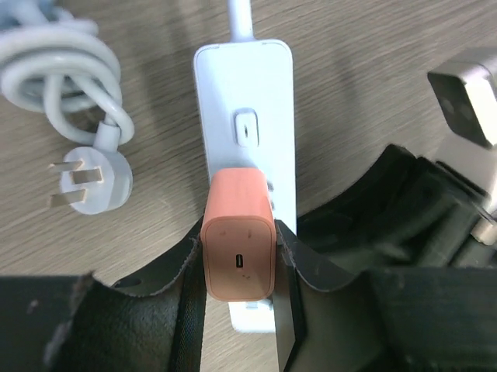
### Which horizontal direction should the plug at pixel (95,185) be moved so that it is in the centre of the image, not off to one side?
right

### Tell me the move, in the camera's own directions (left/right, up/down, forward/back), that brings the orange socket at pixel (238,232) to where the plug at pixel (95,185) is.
left by 7.3 cm, up by 1.7 cm and forward by 4.3 cm

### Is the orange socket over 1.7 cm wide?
yes

